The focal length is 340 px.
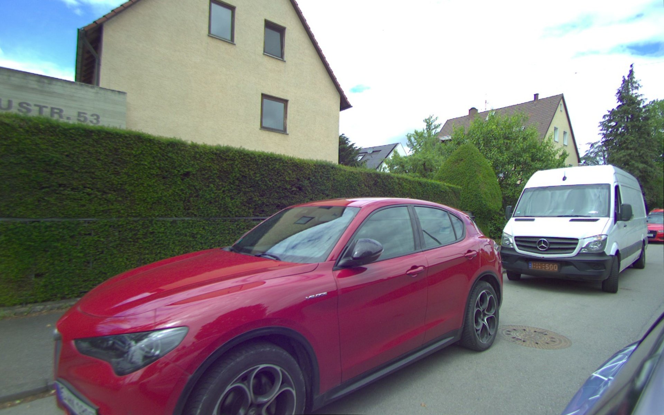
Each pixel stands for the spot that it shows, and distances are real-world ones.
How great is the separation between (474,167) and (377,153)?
34336 mm

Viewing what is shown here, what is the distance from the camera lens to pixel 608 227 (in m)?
6.32

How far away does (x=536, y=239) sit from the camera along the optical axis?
6802 millimetres

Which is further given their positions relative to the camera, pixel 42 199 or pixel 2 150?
pixel 42 199

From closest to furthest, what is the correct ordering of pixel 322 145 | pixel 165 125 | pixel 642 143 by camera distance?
pixel 165 125 < pixel 322 145 < pixel 642 143

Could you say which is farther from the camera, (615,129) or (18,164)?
(615,129)

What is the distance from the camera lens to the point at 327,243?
4.23 meters

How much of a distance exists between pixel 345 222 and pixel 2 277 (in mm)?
4372

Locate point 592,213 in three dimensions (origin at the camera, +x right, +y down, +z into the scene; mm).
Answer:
(5154, 188, 6678)

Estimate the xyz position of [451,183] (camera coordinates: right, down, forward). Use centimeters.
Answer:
(458, -73, 1273)

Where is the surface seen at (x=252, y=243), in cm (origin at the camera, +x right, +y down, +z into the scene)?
(-82, 42, 378)

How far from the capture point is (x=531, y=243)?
6884 millimetres

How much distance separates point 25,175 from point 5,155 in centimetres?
28

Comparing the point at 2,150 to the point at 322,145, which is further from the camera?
the point at 322,145

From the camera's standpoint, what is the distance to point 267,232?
3738mm

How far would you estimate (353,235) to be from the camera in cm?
385

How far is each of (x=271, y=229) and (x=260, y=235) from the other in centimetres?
18

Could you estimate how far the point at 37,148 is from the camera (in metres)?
4.26

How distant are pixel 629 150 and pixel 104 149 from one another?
38092 mm

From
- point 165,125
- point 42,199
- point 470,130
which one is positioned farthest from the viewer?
point 470,130

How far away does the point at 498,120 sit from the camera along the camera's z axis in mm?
15400

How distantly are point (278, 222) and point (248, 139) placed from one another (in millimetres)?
9726

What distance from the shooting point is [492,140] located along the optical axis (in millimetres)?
15913
